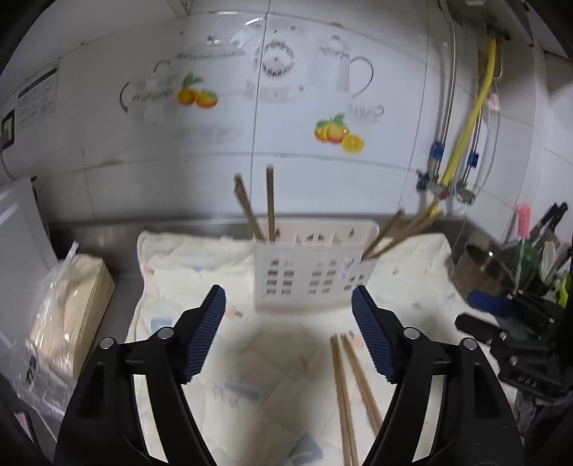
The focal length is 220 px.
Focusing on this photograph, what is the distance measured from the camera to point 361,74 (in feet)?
0.98

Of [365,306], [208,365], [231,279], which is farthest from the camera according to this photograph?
[231,279]

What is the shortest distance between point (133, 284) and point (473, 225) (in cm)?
89.6

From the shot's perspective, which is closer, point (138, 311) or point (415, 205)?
point (138, 311)

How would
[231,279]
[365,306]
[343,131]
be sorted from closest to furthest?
1. [365,306]
2. [343,131]
3. [231,279]

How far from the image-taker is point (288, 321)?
0.34 m

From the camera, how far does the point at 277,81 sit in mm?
285

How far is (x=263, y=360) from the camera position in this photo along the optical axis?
0.885 ft

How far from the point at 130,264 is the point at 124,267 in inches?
0.89

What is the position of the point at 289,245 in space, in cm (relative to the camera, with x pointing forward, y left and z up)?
(27.3, -0.1, -1.7)

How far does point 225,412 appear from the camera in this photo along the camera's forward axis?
0.19 meters

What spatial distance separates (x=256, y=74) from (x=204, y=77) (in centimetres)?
8.1

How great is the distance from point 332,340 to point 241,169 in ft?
1.02

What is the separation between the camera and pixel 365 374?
25.5 centimetres

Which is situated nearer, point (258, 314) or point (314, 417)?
point (314, 417)

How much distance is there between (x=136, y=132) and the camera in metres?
0.27

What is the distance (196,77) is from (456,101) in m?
0.56

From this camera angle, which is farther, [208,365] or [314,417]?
[208,365]

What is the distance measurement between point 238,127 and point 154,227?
0.22 metres

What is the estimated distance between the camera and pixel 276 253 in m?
0.28

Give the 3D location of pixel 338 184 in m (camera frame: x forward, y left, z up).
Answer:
(0.405, -0.094, 0.090)

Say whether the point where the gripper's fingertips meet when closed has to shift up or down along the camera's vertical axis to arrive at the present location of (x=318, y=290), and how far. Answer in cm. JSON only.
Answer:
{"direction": "down", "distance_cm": 5.6}

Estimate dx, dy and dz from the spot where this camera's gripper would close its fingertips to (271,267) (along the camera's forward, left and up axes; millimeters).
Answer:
(161, 23, -13)

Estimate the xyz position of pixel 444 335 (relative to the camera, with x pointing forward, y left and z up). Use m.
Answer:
(0.307, -0.295, -0.196)

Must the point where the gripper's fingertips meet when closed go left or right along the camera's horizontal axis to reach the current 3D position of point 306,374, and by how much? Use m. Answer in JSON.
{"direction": "right", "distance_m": 0.025}

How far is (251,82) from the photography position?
27.9cm

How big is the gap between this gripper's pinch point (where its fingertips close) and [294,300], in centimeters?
21.3
